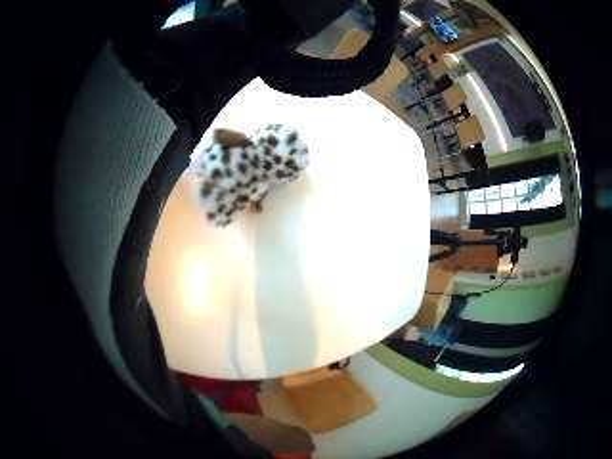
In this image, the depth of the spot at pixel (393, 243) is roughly 14 in.
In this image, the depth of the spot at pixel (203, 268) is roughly 7 in.
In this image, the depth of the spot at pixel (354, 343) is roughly 11 in.
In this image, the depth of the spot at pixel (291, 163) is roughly 7 in.
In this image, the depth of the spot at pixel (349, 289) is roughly 11 in.
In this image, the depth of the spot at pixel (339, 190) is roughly 11 in.
